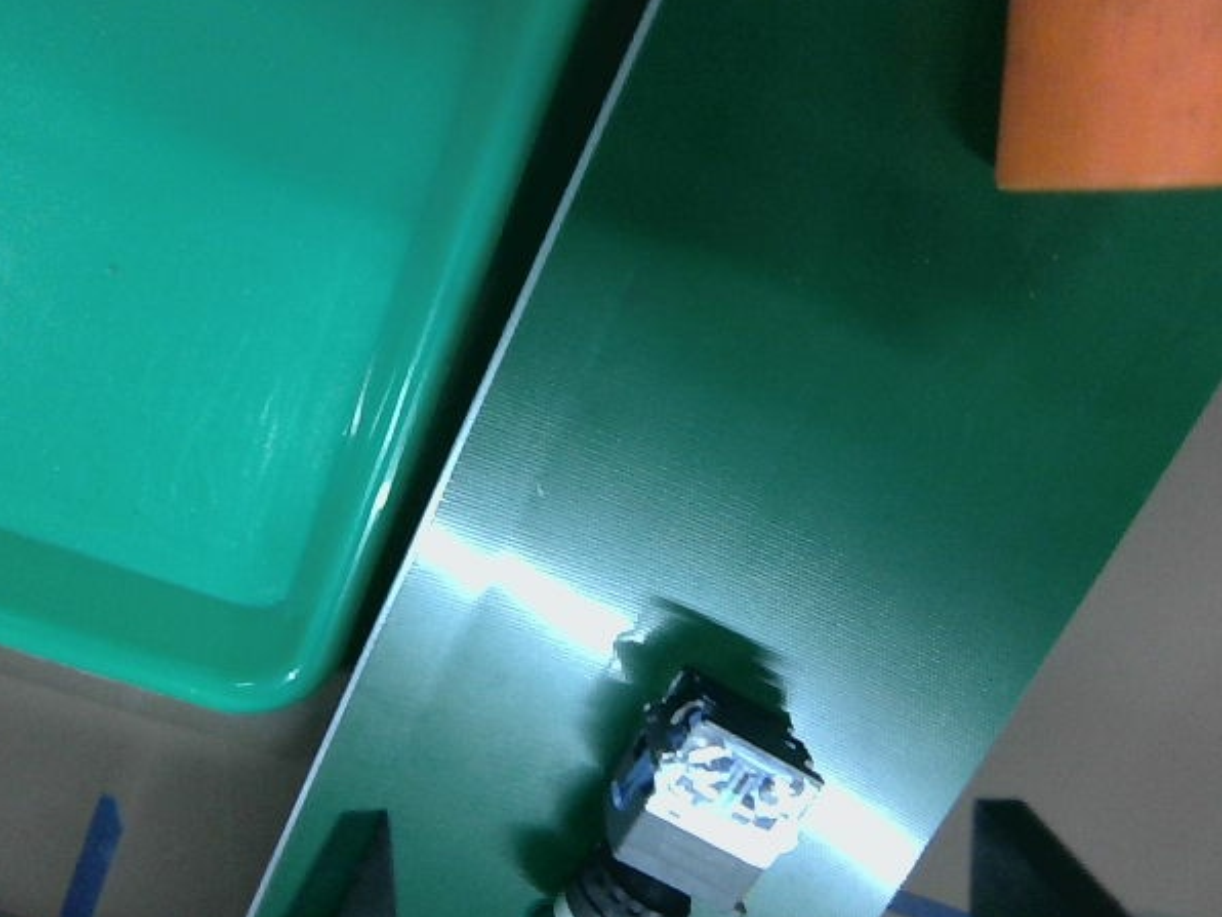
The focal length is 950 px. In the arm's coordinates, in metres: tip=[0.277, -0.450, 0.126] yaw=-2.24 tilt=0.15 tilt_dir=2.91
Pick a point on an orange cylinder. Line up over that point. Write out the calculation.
Orange cylinder: at (1130, 83)
Spot straight below the gripper: (637, 663)
Offset right in the picture: about 0.074 m
Offset up in the picture: about 0.117 m
Picture right, in the arm's axes = (cos(yaw), sin(yaw)) = (cos(-2.24), sin(-2.24)) = (-0.620, -0.784)
Picture up, in the arm's axes = (-sin(yaw), cos(yaw)) = (0.784, -0.620)
Move = offset right * picture right + offset up * picture up = 0.074 * (-0.620, -0.784) + 0.117 * (0.784, -0.620) = (0.046, -0.131) m
Goal = tip + move = (0.277, -0.450) + (0.046, -0.131) = (0.323, -0.581) m
Length of the move = sqrt(0.046^2 + (-0.131)^2) = 0.139 m
Lined up before the move (within 0.02 m)? 0.139 >= 0.02, so no
